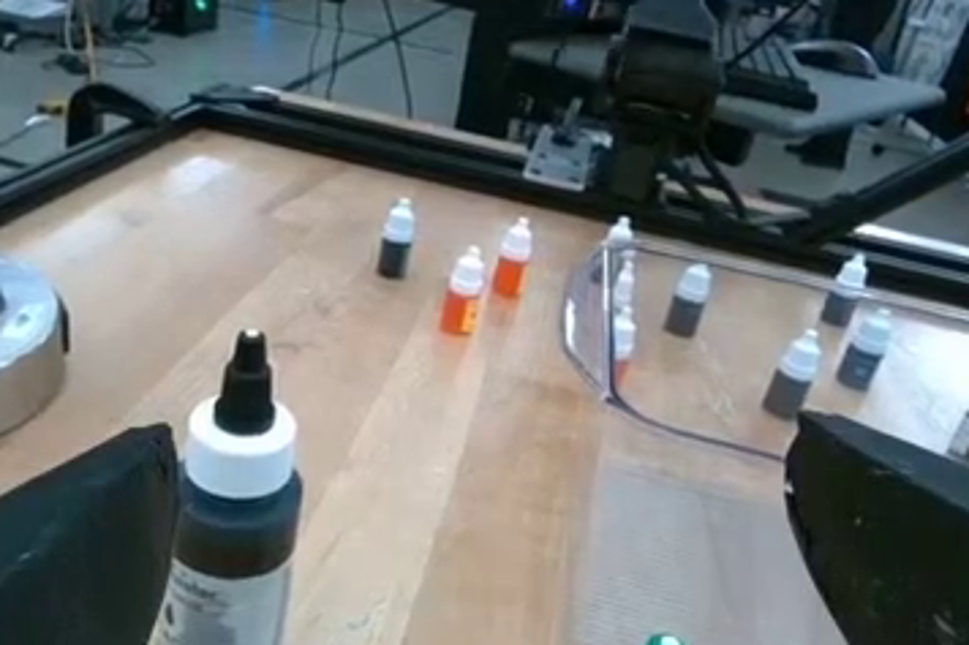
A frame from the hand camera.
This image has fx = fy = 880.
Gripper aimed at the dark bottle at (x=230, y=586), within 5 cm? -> No.
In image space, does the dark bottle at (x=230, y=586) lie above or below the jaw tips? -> Below.
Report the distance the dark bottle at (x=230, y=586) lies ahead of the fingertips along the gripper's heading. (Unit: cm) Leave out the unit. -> 9.1
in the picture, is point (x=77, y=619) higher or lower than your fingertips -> Lower.
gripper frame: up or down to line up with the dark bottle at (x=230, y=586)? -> down
